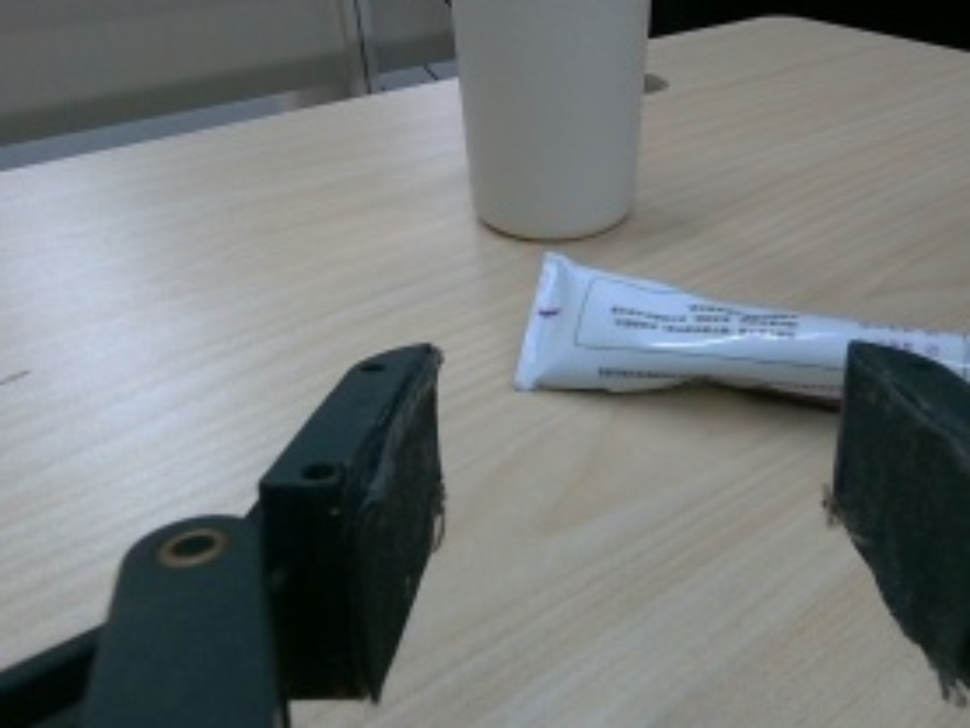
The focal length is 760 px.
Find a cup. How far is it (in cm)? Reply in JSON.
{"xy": [551, 89], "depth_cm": 26.7}
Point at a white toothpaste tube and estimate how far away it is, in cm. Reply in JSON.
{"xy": [789, 351], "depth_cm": 20.2}
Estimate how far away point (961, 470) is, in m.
0.074
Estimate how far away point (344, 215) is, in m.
0.328
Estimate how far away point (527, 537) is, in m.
0.181
